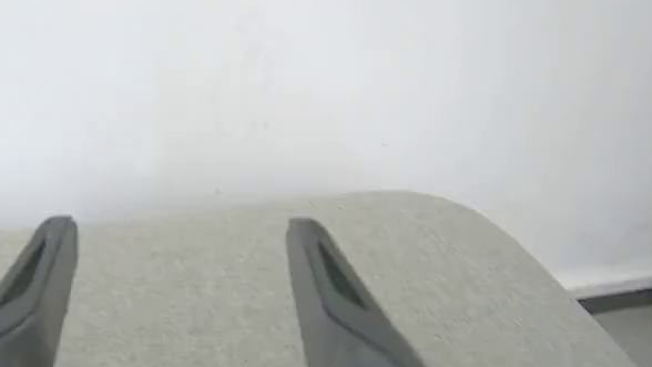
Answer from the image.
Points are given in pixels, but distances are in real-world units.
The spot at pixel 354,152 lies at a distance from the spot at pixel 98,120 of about 23.9 cm.
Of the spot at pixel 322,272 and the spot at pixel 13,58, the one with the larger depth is the spot at pixel 13,58.
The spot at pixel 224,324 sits 29.5 cm from the camera.
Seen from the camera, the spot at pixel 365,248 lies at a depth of 37.2 cm.
